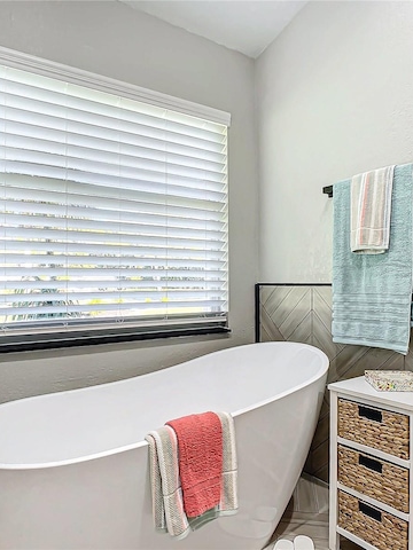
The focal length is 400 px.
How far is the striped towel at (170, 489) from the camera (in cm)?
127.8
